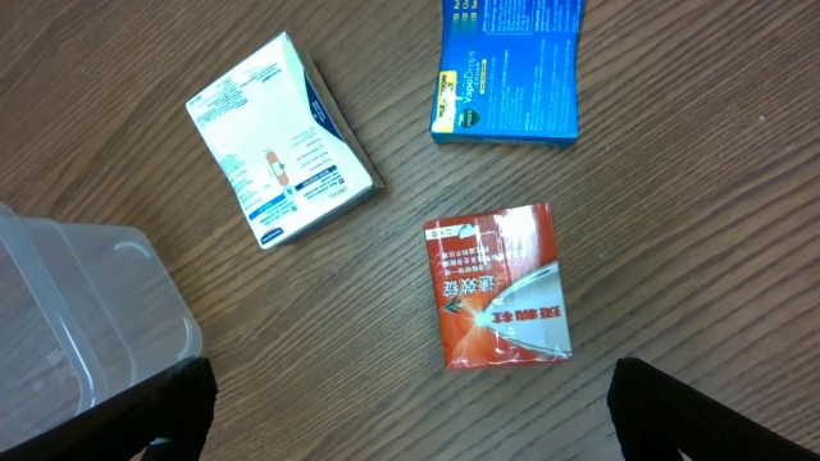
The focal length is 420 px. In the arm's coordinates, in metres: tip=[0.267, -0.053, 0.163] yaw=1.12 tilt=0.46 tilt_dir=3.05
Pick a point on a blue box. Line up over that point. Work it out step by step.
Blue box: pixel (505, 101)
Where the gripper would land: (450, 289)
Offset right in the picture ≈ 0.029 m
Offset up in the picture ≈ 0.106 m
Picture right, in the arm's axes = (cos(yaw), sin(yaw)) = (cos(1.12), sin(1.12)) = (0.436, 0.900)
Picture up, in the arm's axes = (-sin(yaw), cos(yaw)) = (-0.900, 0.436)
Move = offset right * picture right + offset up * picture up = 0.029 * (0.436, 0.900) + 0.106 * (-0.900, 0.436) = (-0.083, 0.072) m
Goal = tip + move = (0.267, -0.053) + (-0.083, 0.072) = (0.184, 0.019) m
Length of the move = sqrt((-0.083)^2 + 0.072^2) = 0.110 m
Lined up before moving (within 0.02 m)? 0.110 >= 0.02, so no
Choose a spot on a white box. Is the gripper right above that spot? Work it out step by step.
White box: pixel (269, 121)
Where the gripper would land: (450, 289)
Offset right in the picture ≈ -0.111 m
Offset up in the picture ≈ 0.100 m
Picture right, in the arm's axes = (cos(yaw), sin(yaw)) = (cos(1.12), sin(1.12)) = (0.436, 0.900)
Picture up, in the arm's axes = (-sin(yaw), cos(yaw)) = (-0.900, 0.436)
Move = offset right * picture right + offset up * picture up = -0.111 * (0.436, 0.900) + 0.100 * (-0.900, 0.436) = (-0.138, -0.056) m
Goal = tip + move = (0.267, -0.053) + (-0.138, -0.056) = (0.129, -0.109) m
Length of the move = sqrt((-0.138)^2 + (-0.056)^2) = 0.149 m
Lined up (within 0.02 m)? 0.149 >= 0.02, so no
